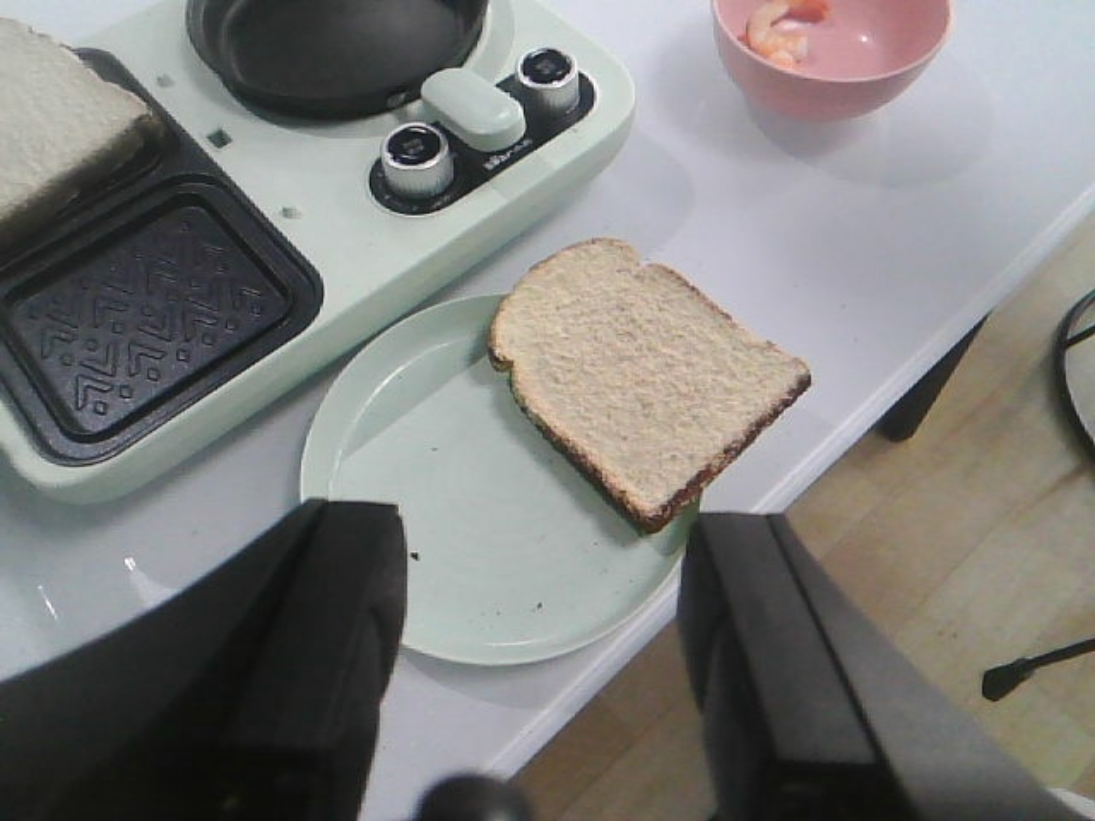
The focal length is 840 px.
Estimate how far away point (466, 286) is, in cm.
45.9
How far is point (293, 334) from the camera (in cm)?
37.4
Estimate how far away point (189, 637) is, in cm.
7.9
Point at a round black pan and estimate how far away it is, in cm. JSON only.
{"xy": [301, 59], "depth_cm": 47.4}
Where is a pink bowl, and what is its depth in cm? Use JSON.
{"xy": [873, 47], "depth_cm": 52.5}
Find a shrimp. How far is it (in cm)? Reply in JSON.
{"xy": [781, 47], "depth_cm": 52.7}
